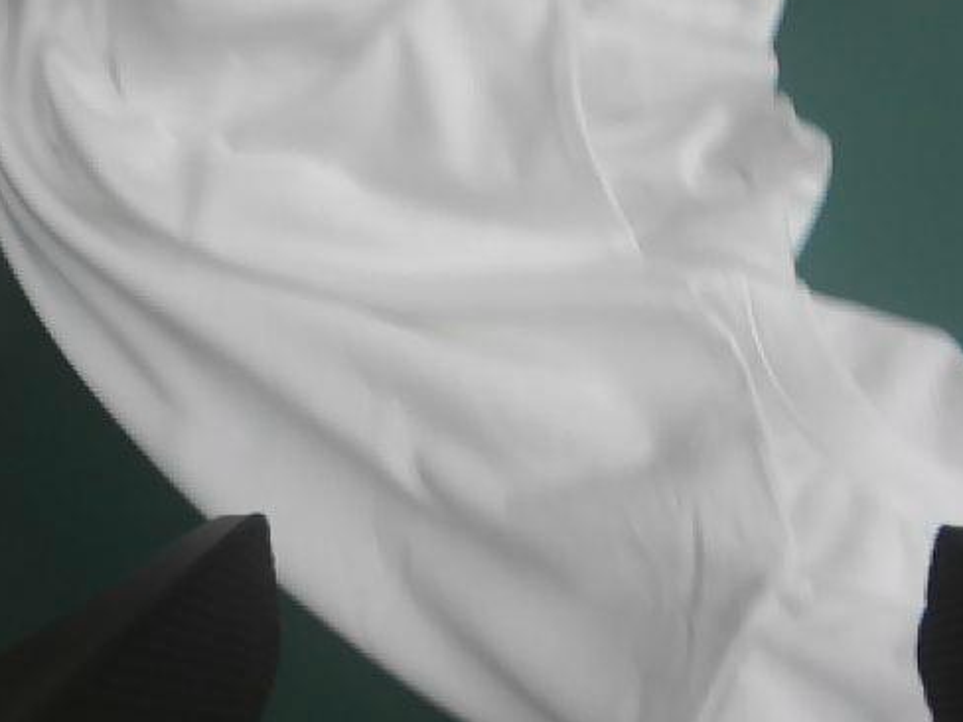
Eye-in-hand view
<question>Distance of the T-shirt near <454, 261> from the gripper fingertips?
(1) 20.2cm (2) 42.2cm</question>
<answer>(1)</answer>
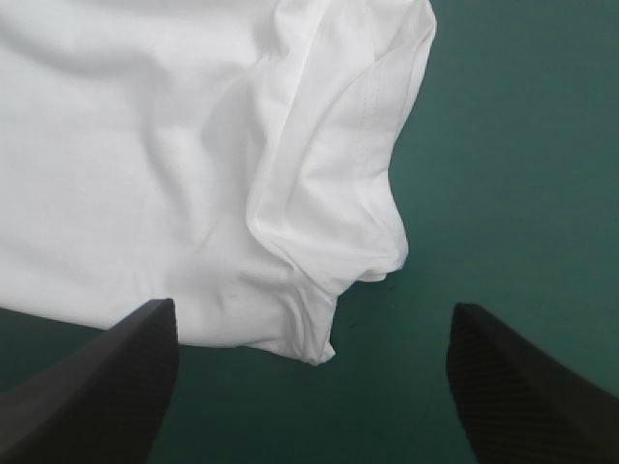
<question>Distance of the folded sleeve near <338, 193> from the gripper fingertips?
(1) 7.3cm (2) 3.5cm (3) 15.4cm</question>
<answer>(3)</answer>
